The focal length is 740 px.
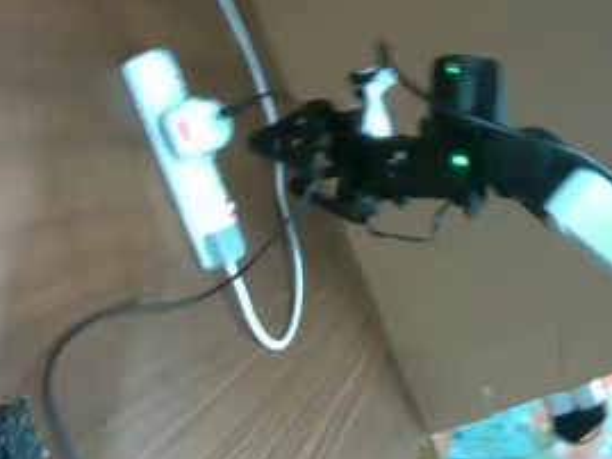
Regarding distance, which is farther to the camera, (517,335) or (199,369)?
(517,335)

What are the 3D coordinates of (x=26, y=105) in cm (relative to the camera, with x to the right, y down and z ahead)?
(-19.4, -8.8, 54.0)

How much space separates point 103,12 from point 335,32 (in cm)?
41.1

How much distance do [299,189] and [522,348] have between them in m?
0.46

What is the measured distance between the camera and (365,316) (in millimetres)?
1023

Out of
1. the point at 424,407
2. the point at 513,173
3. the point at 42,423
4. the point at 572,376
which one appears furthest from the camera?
the point at 424,407

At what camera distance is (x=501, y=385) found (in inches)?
41.00

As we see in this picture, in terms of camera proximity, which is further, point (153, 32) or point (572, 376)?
point (572, 376)

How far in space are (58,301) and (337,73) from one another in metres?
0.62

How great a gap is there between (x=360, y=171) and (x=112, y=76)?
228mm

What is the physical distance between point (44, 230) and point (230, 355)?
0.725 feet

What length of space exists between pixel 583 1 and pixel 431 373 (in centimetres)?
56.0

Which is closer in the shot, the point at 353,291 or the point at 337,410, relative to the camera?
the point at 337,410

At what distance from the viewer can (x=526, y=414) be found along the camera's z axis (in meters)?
2.49

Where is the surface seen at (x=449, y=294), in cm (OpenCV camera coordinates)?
(20.5, 9.2, 103.8)

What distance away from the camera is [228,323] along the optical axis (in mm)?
686

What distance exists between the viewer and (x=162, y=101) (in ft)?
2.19

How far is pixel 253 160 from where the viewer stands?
0.86 metres

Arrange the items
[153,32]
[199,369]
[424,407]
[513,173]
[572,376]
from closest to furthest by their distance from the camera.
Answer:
[513,173], [199,369], [153,32], [572,376], [424,407]

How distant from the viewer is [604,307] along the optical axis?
0.97 metres

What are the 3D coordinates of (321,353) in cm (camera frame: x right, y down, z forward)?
(2.1, 14.0, 85.3)

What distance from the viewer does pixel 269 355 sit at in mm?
738

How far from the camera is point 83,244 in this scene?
545 millimetres
